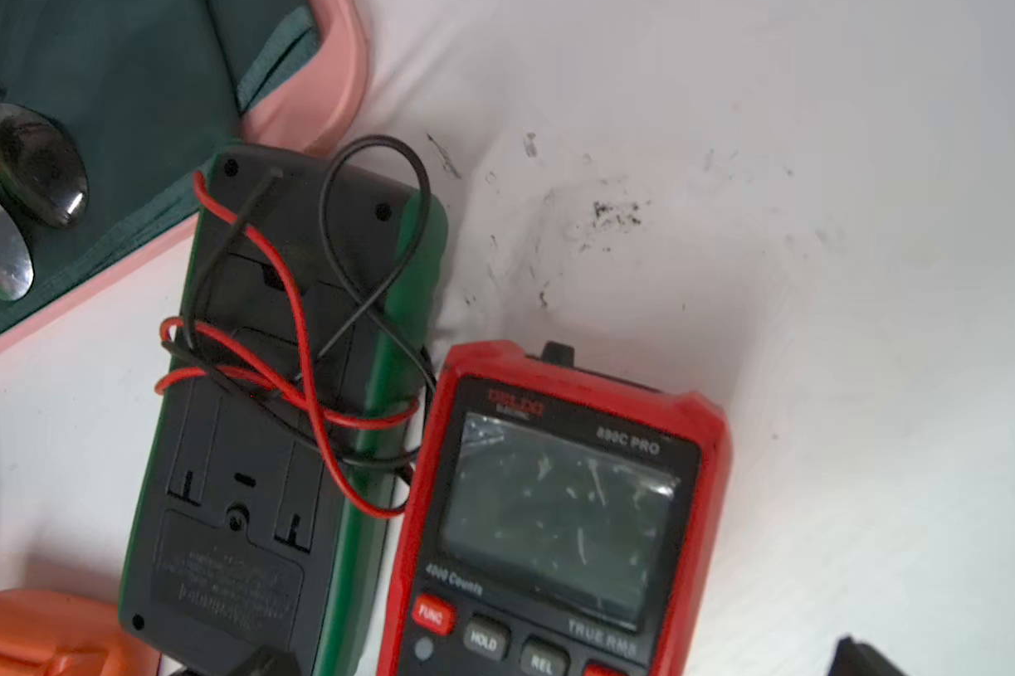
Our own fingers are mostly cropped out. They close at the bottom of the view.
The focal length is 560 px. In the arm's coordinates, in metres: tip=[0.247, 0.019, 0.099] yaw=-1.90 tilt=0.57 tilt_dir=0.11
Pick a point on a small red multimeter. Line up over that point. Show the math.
Small red multimeter: pixel (564, 506)
Where the gripper would land: (609, 583)
Gap right in the picture ≈ -0.011 m
Gap up in the picture ≈ 0.017 m
Picture right, in the arm's axes = (cos(yaw), sin(yaw)) = (cos(-1.90), sin(-1.90)) = (-0.323, -0.946)
Picture up, in the arm's axes = (-sin(yaw), cos(yaw)) = (0.946, -0.323)
Move = gap right * picture right + gap up * picture up = -0.011 * (-0.323, -0.946) + 0.017 * (0.946, -0.323) = (0.020, 0.005) m
New position = tip + move = (0.247, 0.019) + (0.020, 0.005) = (0.267, 0.024) m
Length of the move = sqrt(0.020^2 + 0.005^2) = 0.021 m
Lined up to begin with (within 0.02 m)? 0.021 >= 0.02, so no
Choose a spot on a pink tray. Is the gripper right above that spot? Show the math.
Pink tray: pixel (304, 115)
Where the gripper would land: (609, 583)
Gap right in the picture ≈ -0.128 m
Gap up in the picture ≈ 0.142 m
Picture right, in the arm's axes = (cos(yaw), sin(yaw)) = (cos(-1.90), sin(-1.90)) = (-0.323, -0.946)
Picture up, in the arm's axes = (-sin(yaw), cos(yaw)) = (0.946, -0.323)
Move = gap right * picture right + gap up * picture up = -0.128 * (-0.323, -0.946) + 0.142 * (0.946, -0.323) = (0.176, 0.075) m
New position = tip + move = (0.247, 0.019) + (0.176, 0.075) = (0.423, 0.094) m
Length of the move = sqrt(0.176^2 + 0.075^2) = 0.191 m
Lined up (within 0.02 m)? 0.191 >= 0.02, so no
